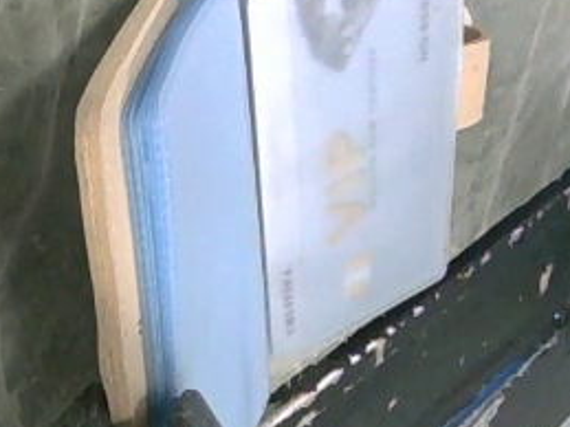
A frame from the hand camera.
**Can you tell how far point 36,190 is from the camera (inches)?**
6.4 in

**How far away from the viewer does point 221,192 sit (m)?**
0.173 m

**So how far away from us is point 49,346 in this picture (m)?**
0.174 m

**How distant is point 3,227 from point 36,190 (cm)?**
0.9 cm

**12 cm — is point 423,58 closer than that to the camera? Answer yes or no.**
no

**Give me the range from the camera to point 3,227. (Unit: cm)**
15.8 cm

